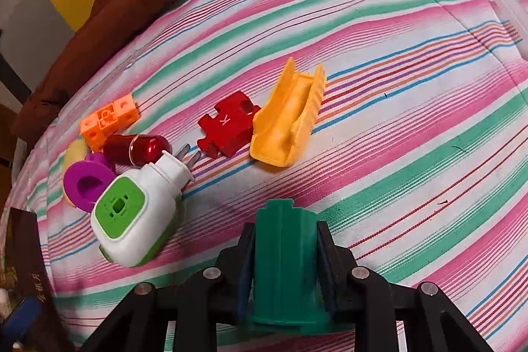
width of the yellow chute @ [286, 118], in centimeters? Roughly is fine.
3
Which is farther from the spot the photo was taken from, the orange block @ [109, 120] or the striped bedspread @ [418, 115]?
orange block
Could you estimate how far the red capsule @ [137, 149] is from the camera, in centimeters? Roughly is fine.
14
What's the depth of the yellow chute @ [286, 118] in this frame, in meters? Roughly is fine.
0.15
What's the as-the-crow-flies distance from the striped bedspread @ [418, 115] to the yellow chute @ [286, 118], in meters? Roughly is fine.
0.09
